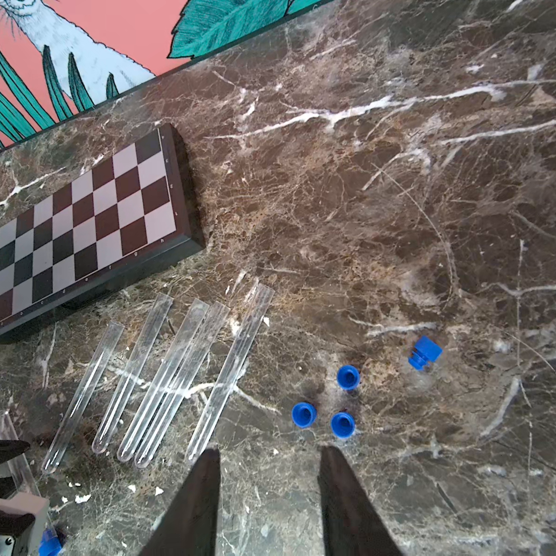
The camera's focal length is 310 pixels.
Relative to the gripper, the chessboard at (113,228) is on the left.
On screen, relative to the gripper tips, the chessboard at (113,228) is higher.
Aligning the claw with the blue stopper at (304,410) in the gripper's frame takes 2.8 cm right and 9.4 cm down.
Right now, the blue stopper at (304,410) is 14.6 cm from the gripper tips.
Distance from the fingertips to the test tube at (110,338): 28.7 cm.
